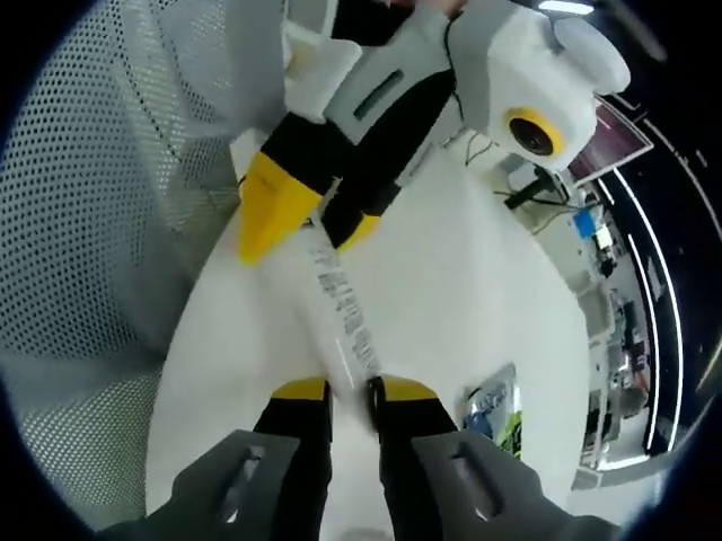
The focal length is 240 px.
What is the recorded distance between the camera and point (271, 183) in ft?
0.257

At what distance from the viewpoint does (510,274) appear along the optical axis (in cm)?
29.3

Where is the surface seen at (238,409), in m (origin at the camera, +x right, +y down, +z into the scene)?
(-0.062, 0.072, 0.099)

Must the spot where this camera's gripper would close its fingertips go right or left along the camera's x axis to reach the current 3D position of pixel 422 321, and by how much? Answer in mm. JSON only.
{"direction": "right", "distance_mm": 40}

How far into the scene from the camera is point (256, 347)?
0.116 m

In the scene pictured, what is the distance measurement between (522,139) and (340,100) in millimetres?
79

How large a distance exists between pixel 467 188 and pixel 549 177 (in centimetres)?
18.0

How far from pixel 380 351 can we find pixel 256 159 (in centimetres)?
13.2

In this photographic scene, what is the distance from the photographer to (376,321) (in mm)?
159

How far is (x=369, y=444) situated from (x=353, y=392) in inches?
2.48

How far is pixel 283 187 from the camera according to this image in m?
0.076

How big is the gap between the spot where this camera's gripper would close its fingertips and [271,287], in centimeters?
7.7

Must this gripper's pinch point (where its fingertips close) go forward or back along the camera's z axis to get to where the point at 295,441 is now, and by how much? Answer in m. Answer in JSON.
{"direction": "back", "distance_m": 0.075}

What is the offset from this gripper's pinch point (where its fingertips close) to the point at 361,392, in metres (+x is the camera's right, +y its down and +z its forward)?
(-0.009, 0.000, -0.028)

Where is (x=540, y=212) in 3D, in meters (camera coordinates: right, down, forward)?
(2.329, -0.750, 2.304)

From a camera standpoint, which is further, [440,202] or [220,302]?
[440,202]

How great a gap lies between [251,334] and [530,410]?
358 millimetres

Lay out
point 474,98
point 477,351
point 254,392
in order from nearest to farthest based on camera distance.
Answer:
point 474,98, point 254,392, point 477,351

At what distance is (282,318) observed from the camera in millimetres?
130

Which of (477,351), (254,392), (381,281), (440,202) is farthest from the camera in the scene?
(440,202)

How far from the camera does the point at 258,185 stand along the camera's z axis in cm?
8.2

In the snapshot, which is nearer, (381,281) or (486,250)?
(381,281)

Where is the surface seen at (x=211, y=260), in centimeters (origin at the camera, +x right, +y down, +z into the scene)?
(-8.4, -0.6, 12.0)

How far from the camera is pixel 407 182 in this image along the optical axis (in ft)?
0.427

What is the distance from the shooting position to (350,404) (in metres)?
0.097

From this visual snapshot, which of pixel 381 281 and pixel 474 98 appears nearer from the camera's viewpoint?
pixel 474 98

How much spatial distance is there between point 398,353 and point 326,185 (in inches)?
4.84
